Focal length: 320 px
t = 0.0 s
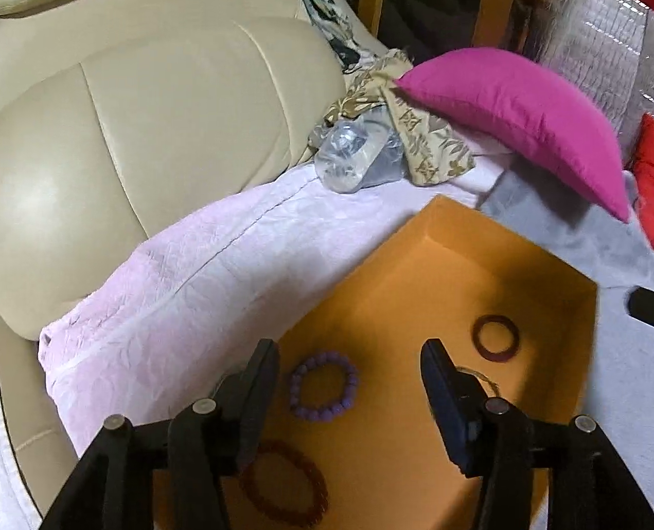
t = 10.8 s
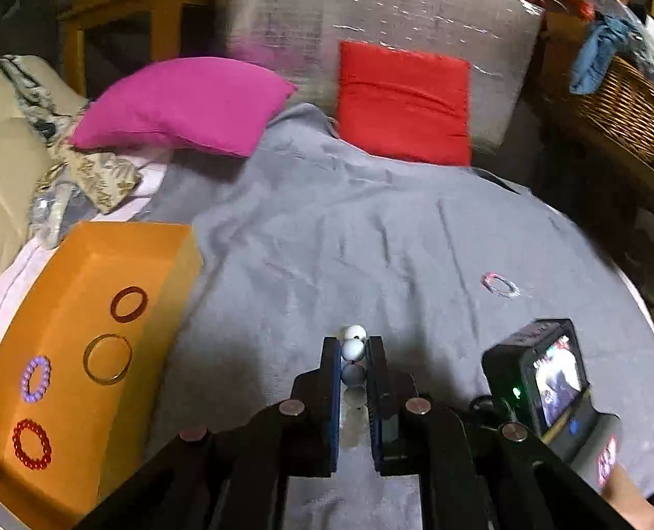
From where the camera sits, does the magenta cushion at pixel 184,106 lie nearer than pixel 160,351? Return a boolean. false
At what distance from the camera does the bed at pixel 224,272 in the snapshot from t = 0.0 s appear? Approximately 312 mm.
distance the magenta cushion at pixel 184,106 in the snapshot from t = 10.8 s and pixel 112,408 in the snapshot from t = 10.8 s Approximately 440 mm.
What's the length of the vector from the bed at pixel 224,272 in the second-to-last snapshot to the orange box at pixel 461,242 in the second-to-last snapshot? I'd say 251 mm.
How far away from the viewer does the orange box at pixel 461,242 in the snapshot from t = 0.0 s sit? The orange box at pixel 461,242 in the snapshot from t = 0.0 s sits about 319 mm away.
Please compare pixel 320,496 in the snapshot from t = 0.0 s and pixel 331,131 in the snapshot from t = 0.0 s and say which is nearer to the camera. Pixel 320,496 in the snapshot from t = 0.0 s sits closer.
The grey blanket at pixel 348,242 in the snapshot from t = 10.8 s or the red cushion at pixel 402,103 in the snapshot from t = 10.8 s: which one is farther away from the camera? Looks like the red cushion.
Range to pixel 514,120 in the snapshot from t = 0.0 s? It's 342 mm away.
